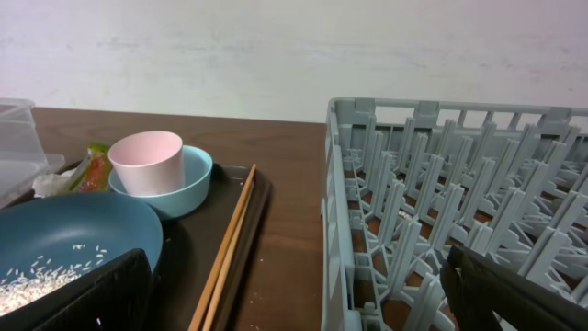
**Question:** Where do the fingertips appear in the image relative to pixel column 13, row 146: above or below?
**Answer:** below

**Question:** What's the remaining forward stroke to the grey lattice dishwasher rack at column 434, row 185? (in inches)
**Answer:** 8.6 inches

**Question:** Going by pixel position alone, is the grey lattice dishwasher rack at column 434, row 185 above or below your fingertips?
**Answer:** above

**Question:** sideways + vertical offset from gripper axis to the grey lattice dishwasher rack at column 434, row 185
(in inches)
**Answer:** right 6.2 inches, down 3.4 inches

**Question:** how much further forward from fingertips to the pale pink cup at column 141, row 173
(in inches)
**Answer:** 7.7 inches

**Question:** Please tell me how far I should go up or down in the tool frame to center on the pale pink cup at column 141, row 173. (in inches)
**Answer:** down 2.4 inches

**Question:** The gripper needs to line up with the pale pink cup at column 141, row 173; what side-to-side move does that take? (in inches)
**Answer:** left 6.0 inches

